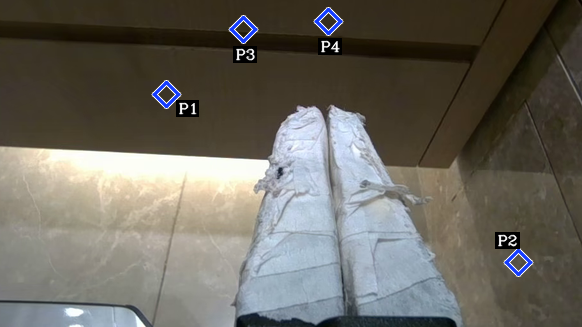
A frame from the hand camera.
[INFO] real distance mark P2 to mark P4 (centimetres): 42.6
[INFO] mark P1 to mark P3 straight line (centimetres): 18.3
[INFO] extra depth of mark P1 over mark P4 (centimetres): 11.9
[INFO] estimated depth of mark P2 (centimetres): 57.9
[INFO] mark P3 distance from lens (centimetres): 52.7
